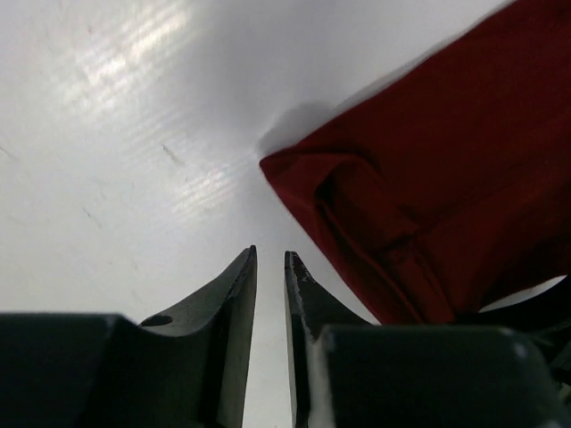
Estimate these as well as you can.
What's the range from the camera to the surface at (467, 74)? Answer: Close to 200 mm.
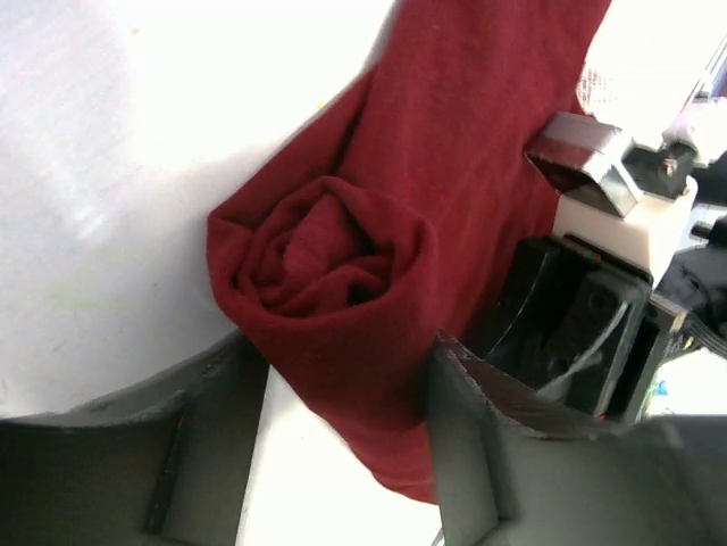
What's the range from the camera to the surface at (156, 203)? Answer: Close to 113 mm.
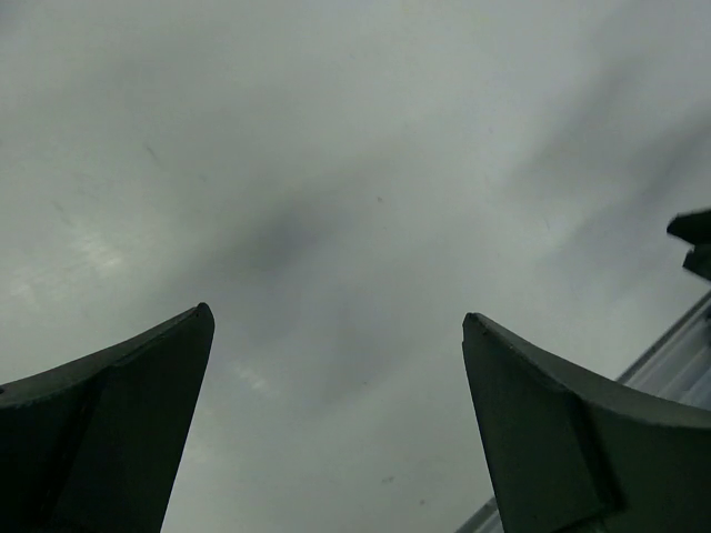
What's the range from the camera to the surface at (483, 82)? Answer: Close to 373 mm.
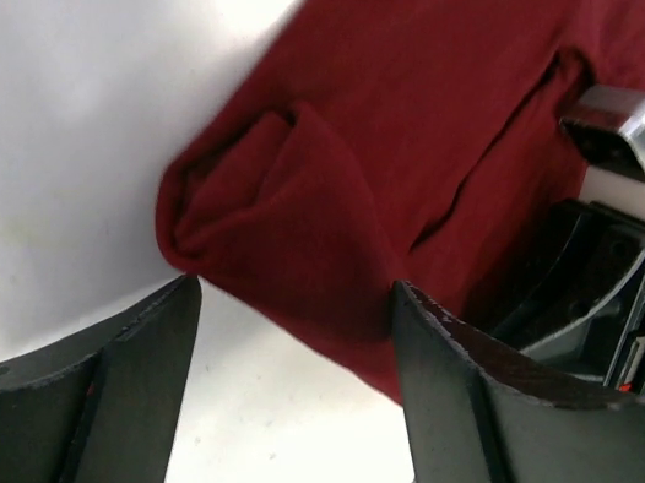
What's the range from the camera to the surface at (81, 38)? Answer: Close to 110 mm.
